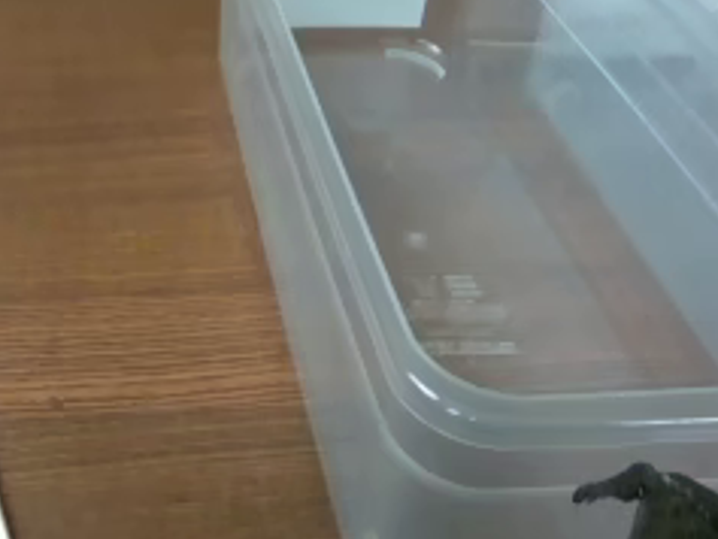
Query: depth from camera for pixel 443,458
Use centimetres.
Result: 20.6
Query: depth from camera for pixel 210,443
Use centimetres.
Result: 29.8
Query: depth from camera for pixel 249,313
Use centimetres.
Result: 34.1
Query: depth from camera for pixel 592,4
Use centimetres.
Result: 38.0
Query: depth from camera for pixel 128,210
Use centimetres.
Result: 37.1
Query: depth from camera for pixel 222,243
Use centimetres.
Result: 36.5
